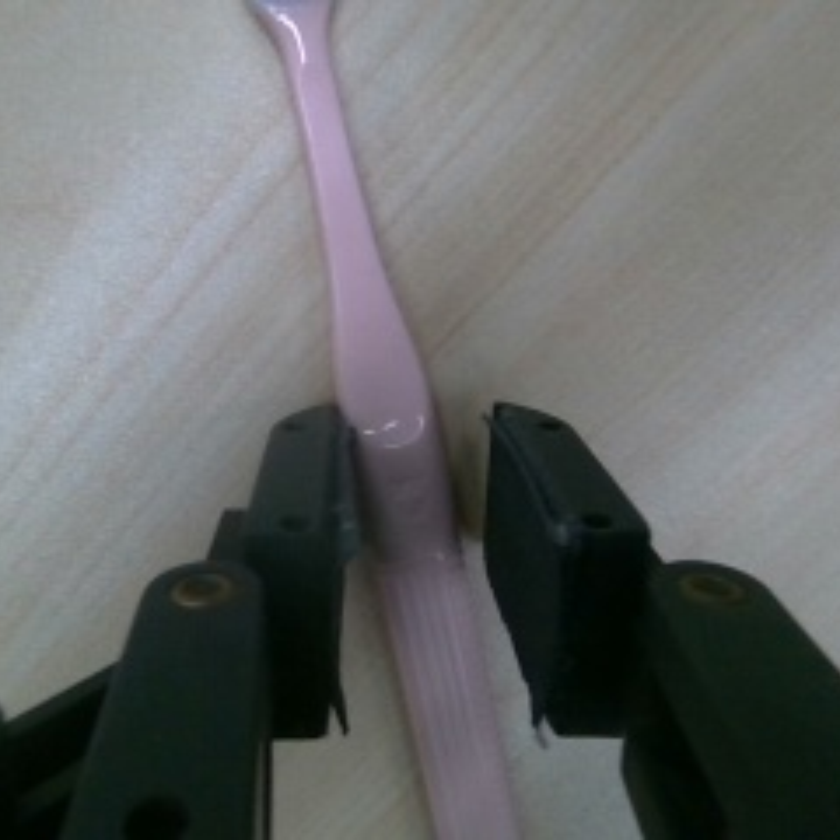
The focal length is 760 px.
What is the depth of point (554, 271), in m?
0.11
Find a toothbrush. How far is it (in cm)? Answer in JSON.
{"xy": [418, 568], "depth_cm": 9.5}
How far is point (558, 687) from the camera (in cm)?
7.4
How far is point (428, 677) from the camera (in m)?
0.10
